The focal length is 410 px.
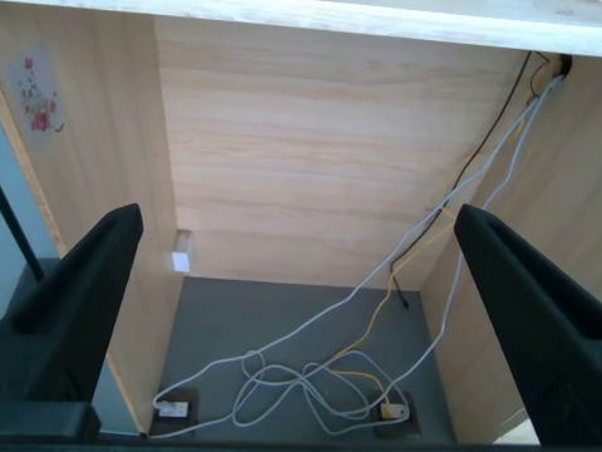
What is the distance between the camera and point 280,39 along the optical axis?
794mm

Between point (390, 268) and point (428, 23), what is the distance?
101.0 centimetres

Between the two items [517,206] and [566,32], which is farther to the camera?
[517,206]

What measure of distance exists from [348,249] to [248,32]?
2.064ft

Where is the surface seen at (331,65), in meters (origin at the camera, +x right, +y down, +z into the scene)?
(0.055, -0.302, 0.836)

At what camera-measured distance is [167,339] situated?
109.5 cm

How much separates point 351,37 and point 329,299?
0.733 meters

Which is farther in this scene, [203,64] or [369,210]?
[369,210]

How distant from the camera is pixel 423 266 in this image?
4.134 ft

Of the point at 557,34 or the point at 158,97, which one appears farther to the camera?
the point at 158,97

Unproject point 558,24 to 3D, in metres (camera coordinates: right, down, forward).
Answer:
(0.169, -0.133, 0.304)

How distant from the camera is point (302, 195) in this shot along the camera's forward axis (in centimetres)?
105.9

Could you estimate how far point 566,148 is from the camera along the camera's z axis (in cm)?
80.1

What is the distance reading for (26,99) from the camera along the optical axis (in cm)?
38.1

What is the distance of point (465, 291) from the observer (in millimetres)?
1088

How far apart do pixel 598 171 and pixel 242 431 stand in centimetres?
89.3

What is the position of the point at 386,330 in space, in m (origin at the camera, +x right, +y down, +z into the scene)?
(0.239, 0.302, 1.236)

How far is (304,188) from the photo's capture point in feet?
3.418

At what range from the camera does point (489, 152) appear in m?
0.983

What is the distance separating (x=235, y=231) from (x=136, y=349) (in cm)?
42.4

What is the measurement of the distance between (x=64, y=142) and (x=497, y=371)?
0.925 meters

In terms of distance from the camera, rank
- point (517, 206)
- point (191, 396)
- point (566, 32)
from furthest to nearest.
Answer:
point (191, 396)
point (517, 206)
point (566, 32)

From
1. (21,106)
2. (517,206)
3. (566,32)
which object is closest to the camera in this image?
(566,32)
